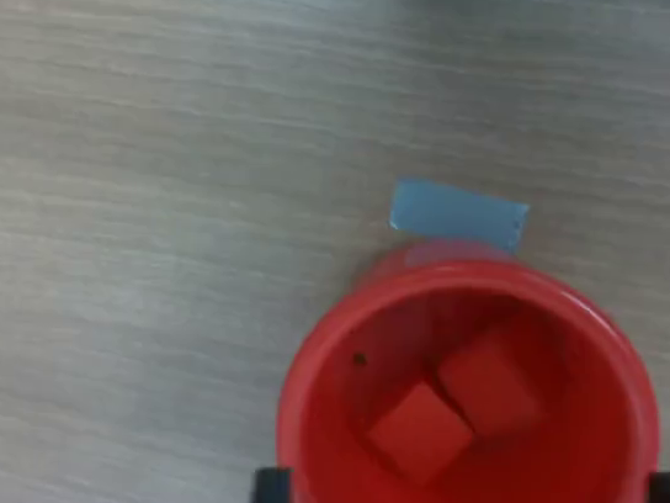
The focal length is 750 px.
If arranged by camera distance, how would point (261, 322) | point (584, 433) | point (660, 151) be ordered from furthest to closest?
1. point (261, 322)
2. point (660, 151)
3. point (584, 433)

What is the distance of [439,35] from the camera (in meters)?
0.243

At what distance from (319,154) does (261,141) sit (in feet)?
0.067

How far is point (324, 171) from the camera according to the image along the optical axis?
255mm

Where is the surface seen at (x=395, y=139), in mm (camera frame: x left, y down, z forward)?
(-20, -37, 251)

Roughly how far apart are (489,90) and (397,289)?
92 millimetres

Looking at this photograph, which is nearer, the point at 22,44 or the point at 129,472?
the point at 22,44

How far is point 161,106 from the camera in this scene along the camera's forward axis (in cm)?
25.5

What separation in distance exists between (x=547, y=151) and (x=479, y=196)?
26mm

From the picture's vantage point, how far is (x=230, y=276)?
0.875ft

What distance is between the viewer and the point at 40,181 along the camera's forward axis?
0.265 m

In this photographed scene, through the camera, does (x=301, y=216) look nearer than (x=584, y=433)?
No

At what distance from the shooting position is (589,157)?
0.248 metres

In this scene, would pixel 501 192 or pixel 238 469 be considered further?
pixel 238 469

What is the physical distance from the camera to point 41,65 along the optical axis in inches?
10.05

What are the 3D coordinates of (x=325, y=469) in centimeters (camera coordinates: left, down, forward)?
(0.3, 6.2, 21.6)

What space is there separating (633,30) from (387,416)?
14.3 centimetres

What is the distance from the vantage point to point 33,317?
27.7 centimetres

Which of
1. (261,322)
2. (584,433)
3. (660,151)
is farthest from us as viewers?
(261,322)

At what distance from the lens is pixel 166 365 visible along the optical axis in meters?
0.277

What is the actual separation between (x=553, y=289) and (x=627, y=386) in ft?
0.097

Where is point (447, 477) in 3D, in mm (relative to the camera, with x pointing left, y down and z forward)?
(-37, 74, 250)

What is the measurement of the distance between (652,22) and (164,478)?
0.231 m
